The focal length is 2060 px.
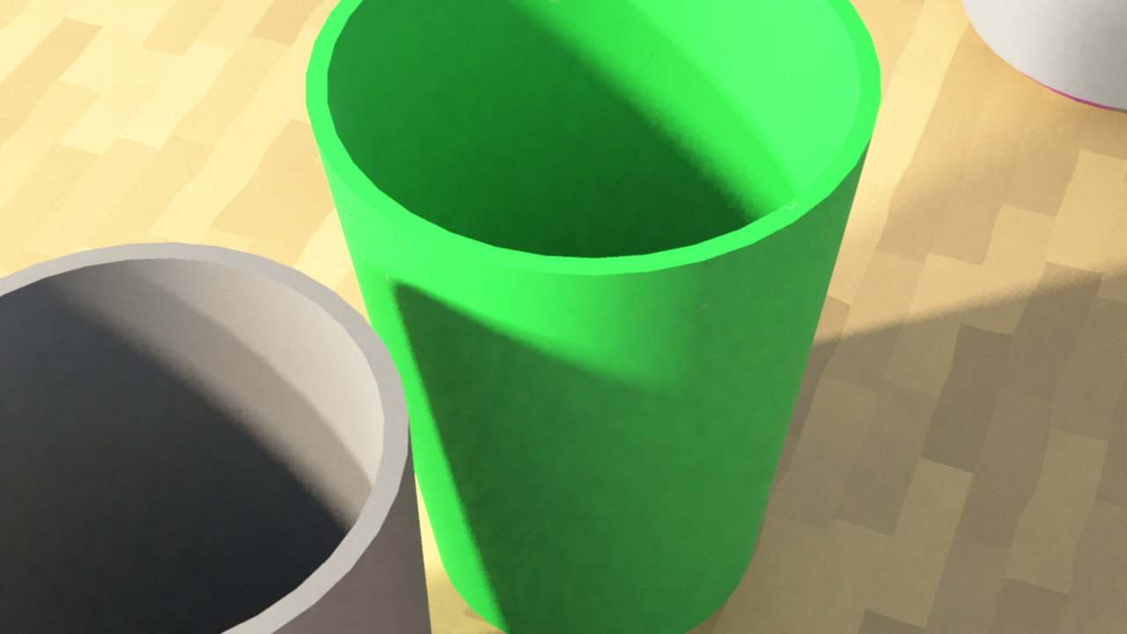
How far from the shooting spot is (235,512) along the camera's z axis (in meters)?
0.309

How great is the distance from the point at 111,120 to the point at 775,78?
180 mm

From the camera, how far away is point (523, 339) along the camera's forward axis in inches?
10.93

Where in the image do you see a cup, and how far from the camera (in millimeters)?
(600, 369), 281 millimeters

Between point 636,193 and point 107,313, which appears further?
point 636,193

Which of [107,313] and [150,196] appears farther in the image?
[150,196]

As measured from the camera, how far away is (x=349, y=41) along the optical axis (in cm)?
30.2

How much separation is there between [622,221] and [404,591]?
116 mm

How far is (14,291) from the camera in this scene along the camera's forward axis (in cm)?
26.6

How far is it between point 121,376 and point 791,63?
0.111m

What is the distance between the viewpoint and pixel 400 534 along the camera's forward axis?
0.247 meters

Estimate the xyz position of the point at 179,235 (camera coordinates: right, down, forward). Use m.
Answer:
(-0.078, -0.017, 0.419)

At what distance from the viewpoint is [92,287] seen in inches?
10.70

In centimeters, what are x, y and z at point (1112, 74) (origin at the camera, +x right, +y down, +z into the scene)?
(11.4, -5.0, 42.7)

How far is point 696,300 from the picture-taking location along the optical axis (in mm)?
272

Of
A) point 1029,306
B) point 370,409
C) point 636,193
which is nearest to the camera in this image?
point 370,409

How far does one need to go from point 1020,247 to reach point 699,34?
11.6cm

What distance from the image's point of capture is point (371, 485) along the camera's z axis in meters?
0.280
